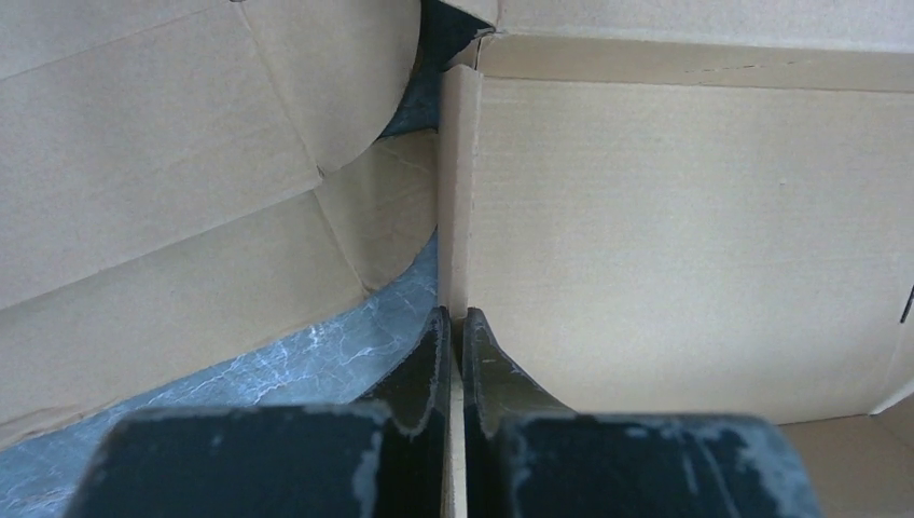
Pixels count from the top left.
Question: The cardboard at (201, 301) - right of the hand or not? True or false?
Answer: False

